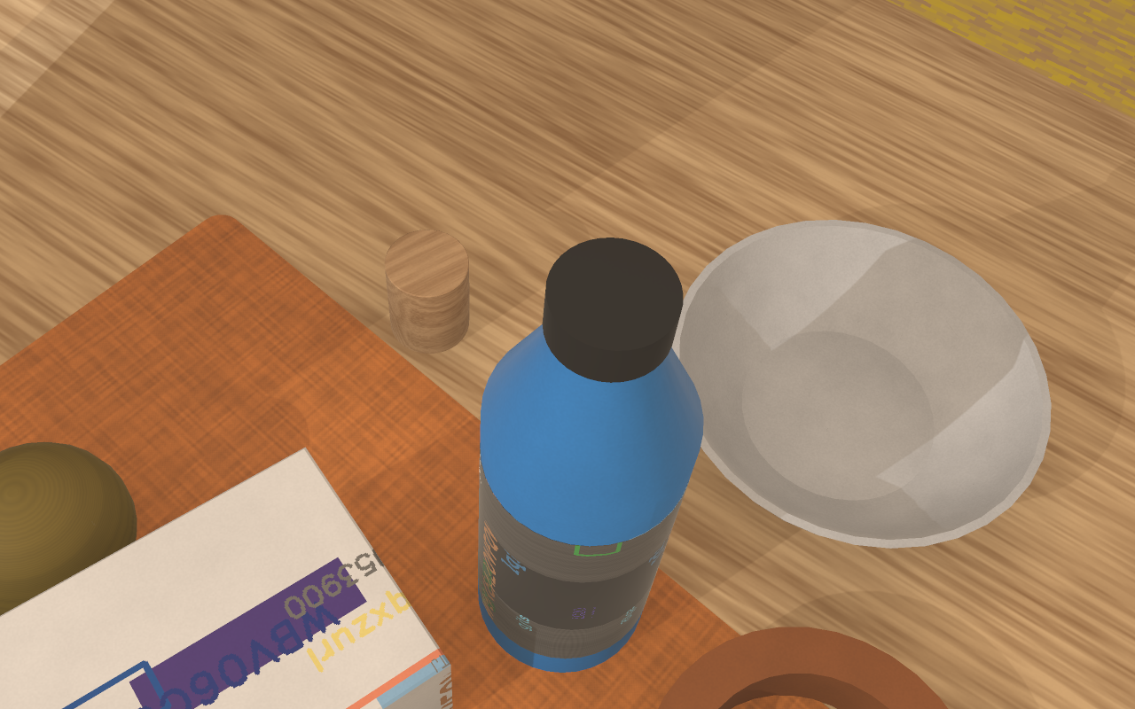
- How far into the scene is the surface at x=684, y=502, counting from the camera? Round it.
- 43 cm.
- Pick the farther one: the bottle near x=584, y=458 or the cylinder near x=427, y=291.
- The cylinder.
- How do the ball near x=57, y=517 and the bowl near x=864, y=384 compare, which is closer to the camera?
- The ball.
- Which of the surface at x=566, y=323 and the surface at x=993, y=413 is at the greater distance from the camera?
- The surface at x=993, y=413.
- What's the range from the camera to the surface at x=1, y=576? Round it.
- 35 cm.
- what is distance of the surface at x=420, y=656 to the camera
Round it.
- 33 cm.
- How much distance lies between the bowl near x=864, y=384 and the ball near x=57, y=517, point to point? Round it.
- 29 cm.
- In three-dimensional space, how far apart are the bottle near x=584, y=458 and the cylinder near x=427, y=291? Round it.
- 16 cm.
